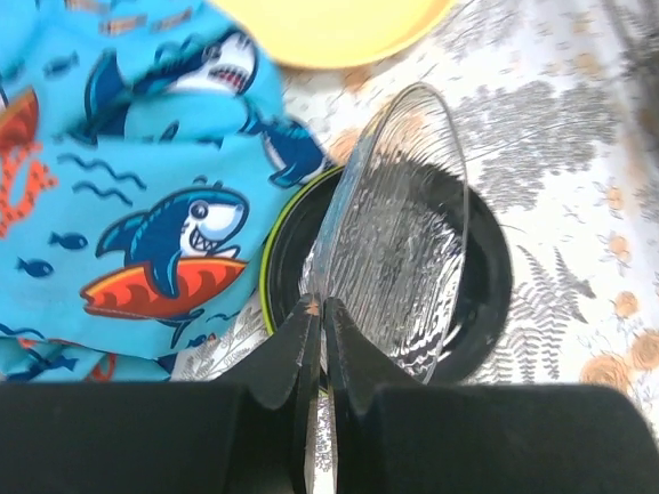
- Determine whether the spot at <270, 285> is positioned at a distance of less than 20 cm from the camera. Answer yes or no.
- No
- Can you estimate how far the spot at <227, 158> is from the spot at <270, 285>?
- Approx. 7.5 cm
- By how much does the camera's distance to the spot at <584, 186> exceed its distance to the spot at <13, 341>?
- Approx. 10.9 cm
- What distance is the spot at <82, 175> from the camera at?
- Approx. 19.9 cm
